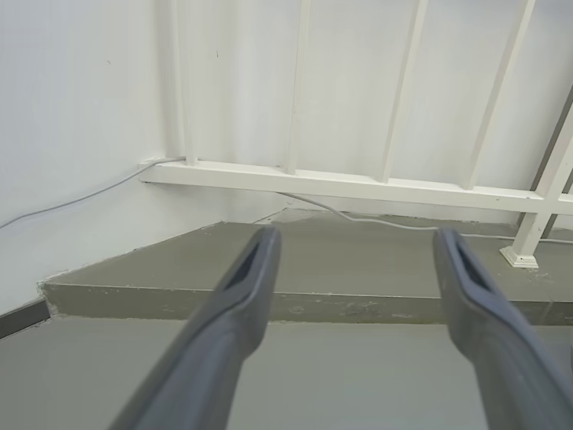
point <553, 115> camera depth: 93.4 centimeters
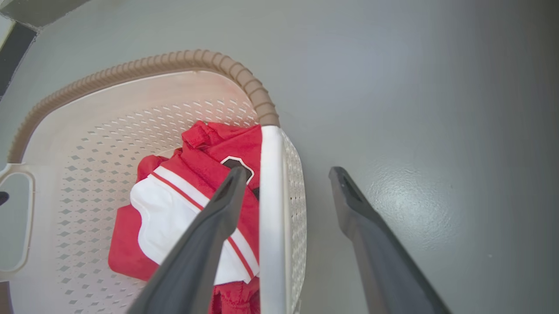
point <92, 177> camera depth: 24.1 centimeters
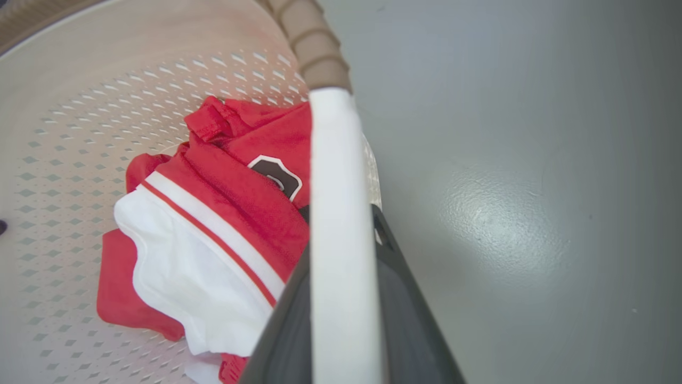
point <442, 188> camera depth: 21.2 centimeters
